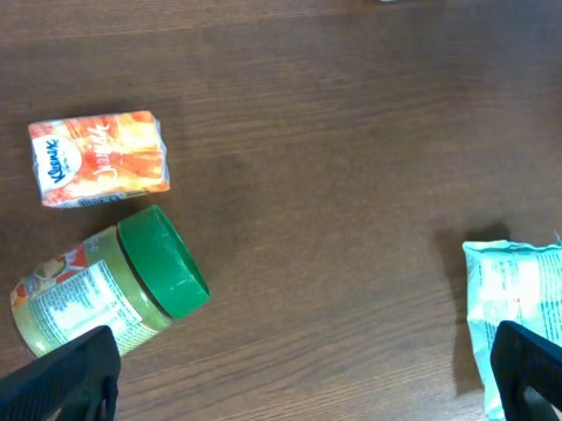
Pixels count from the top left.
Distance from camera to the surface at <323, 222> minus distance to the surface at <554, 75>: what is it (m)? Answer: -0.044 meters
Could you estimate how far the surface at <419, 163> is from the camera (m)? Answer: 0.296 meters
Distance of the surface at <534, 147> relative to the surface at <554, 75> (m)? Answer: 0.077 meters
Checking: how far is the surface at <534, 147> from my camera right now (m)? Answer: 0.309 meters
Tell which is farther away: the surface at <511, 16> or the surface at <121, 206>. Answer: The surface at <511, 16>
